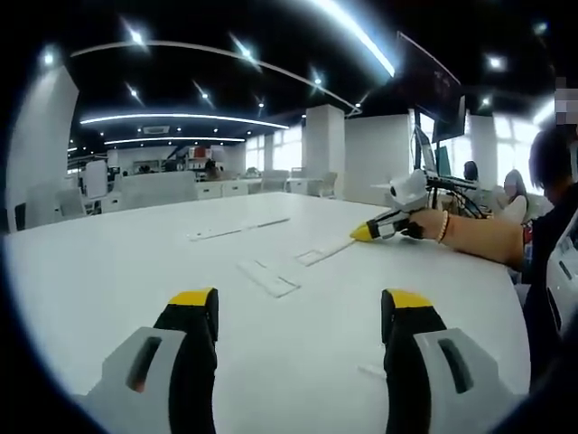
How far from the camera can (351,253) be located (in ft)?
1.111

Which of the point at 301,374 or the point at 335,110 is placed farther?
the point at 335,110

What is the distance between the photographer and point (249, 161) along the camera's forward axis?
6.038m

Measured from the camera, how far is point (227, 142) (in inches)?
225.61

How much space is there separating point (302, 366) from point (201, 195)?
2405 mm

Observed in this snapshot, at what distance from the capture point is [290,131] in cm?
552.0

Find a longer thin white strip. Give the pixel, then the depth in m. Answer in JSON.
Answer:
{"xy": [237, 229], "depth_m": 0.475}

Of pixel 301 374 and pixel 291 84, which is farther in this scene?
pixel 291 84

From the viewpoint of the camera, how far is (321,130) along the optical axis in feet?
13.783

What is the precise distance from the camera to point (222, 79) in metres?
2.967

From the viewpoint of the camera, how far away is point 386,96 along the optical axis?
3.474m

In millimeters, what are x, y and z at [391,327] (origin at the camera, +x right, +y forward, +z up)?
(46, 71, -56)

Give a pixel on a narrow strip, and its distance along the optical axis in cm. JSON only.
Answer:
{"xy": [320, 252], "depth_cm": 34.3}

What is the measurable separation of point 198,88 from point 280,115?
259.8 cm

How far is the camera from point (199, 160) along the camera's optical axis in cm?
520.5

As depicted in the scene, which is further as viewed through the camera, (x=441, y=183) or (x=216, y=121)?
(x=216, y=121)

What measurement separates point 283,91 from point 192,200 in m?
3.888

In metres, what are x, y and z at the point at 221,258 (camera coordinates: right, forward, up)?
(-0.131, 0.306, -0.081)

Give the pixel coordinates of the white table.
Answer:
(108, 271)

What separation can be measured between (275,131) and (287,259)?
19.975ft
